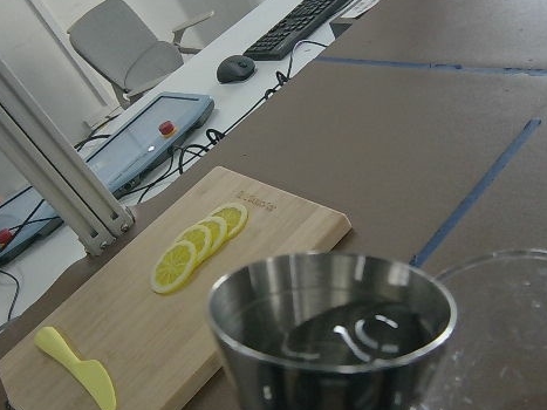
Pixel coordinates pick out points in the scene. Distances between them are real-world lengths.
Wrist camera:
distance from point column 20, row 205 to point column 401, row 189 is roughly 896 mm
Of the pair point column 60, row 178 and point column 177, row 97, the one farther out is point column 177, row 97.
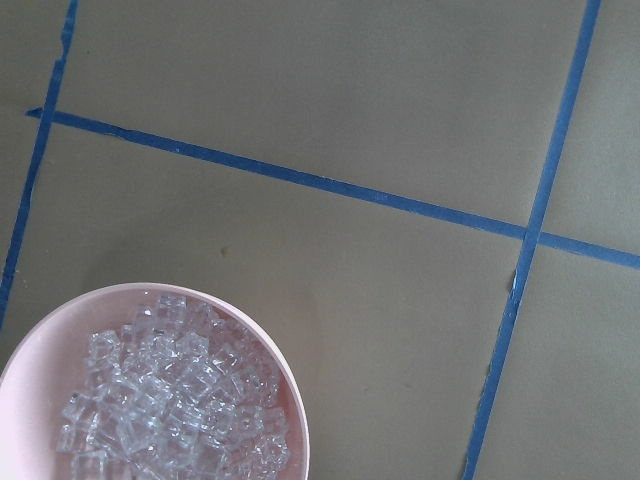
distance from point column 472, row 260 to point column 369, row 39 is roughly 193 mm
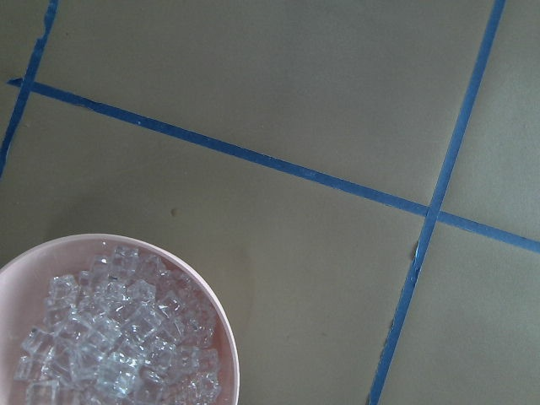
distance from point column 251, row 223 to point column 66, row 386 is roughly 207 mm
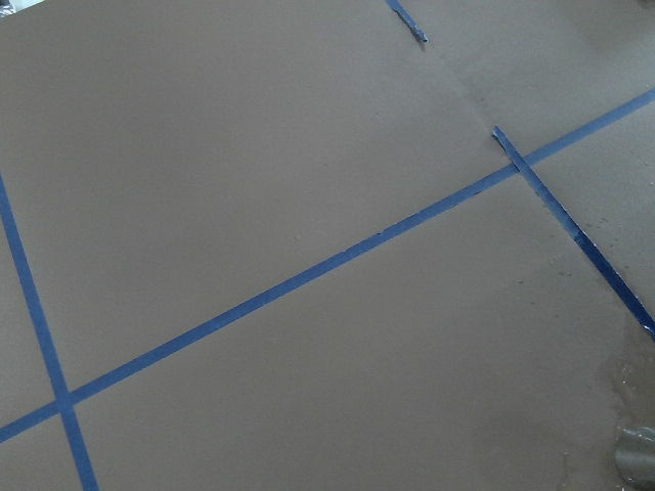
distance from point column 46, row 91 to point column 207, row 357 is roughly 305 mm
